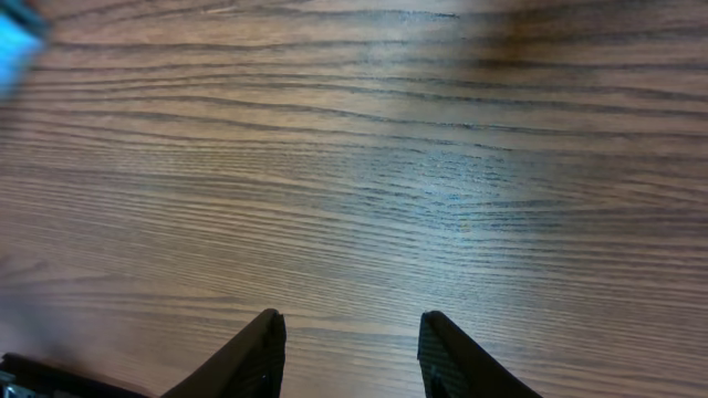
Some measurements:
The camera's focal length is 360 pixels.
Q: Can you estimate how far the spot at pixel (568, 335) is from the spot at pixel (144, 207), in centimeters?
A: 23.5 cm
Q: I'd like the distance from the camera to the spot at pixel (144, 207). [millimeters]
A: 210 mm
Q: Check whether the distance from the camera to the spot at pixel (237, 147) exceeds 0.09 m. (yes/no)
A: Yes
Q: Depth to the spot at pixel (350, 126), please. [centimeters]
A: 14.2 cm
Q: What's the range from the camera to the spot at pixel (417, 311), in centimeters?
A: 18.9 cm
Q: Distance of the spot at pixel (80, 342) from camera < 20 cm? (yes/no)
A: No
